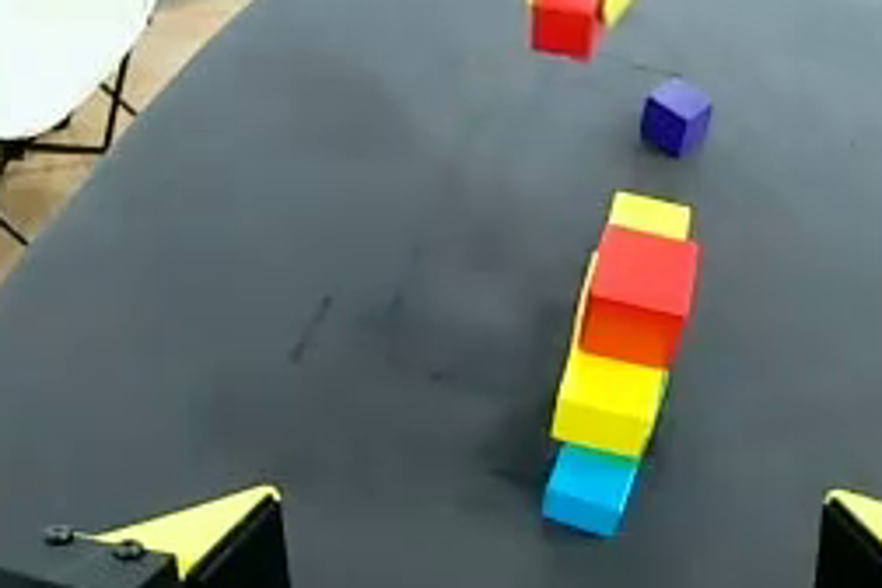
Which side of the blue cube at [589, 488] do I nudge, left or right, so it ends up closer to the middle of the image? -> right
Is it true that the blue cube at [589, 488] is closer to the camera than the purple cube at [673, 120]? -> yes
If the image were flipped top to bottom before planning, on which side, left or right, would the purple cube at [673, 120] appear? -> right
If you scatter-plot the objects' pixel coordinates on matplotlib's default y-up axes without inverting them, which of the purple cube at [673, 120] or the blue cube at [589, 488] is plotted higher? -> the blue cube
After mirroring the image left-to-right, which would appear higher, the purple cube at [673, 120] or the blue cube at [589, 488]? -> the purple cube
